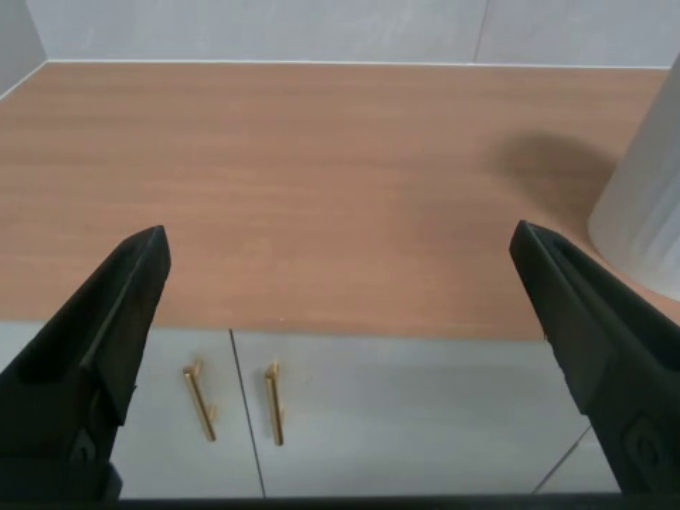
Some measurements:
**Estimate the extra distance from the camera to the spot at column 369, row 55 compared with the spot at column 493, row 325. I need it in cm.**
45.1

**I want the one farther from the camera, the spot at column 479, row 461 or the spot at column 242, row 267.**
spot at column 479, row 461

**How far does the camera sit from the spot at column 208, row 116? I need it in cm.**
69.4

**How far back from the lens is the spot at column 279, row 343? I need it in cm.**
44.1

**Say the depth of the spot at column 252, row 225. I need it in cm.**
50.4

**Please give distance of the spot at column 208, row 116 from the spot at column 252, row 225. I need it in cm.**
28.1

